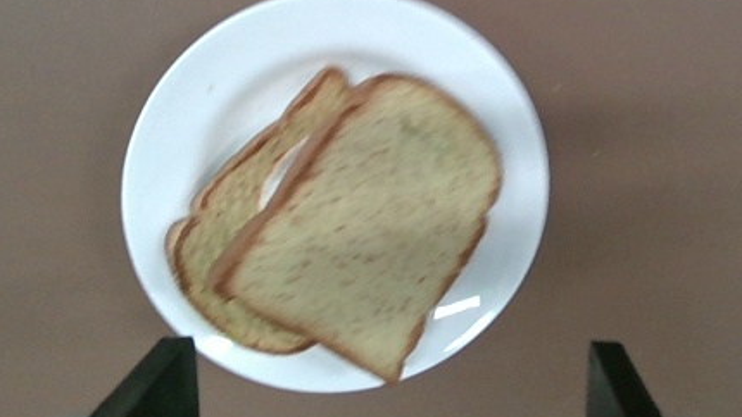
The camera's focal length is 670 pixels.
What's the approach-axis offset to the slice seen at (375, 219) from the fingertips?
A. 7.5 centimetres
B. 11.3 centimetres
C. 17.2 centimetres
C
can u tell if the plate seen at (233, 81) is left or right of gripper
A. right
B. left
B
do i go right to grab the slice seen at (375, 219)?
A. Yes
B. No
B
Would the plate seen at (233, 81) remain out ahead of the end effector after it moves 30 centimetres forward?
A. No
B. Yes
A
In its own camera frame, must the tool tip rise or drop to point straight at the plate seen at (233, 81)?
A. down
B. up
B
